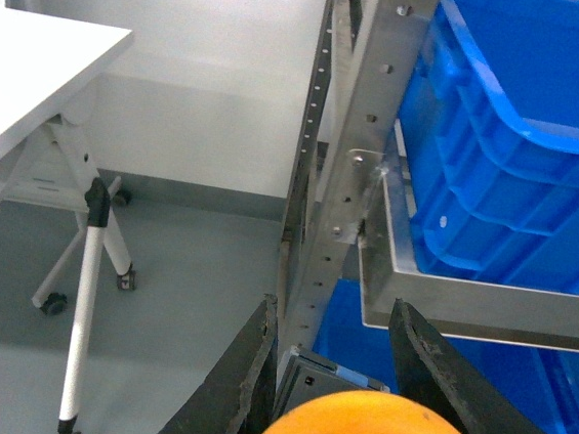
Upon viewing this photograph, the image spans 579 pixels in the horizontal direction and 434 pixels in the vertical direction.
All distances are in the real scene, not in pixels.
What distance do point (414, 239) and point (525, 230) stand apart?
0.319ft

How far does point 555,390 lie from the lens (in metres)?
0.717

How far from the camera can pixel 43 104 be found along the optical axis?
56.8cm

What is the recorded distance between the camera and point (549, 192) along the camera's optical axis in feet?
0.904

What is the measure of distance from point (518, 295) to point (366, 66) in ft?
0.786

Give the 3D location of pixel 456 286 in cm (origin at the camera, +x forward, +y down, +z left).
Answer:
(34.4, 5.8, -14.0)

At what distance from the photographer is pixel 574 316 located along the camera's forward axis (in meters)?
0.377

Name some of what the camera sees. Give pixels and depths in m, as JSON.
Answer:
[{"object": "yellow button", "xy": [356, 426], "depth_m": 0.064}, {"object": "rack", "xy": [356, 139], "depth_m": 0.415}]

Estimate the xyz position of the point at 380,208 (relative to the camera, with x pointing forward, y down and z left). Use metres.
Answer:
(0.413, -0.008, -0.091)

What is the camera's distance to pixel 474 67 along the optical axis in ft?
0.988

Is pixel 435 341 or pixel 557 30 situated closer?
pixel 435 341

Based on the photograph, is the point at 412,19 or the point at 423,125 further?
the point at 423,125

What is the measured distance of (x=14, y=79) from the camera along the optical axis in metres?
0.599

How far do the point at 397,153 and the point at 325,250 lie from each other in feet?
0.482

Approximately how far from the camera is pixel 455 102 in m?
0.340

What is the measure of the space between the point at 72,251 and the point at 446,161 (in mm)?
1105

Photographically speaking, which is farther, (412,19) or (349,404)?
(412,19)

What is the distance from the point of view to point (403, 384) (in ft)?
0.289
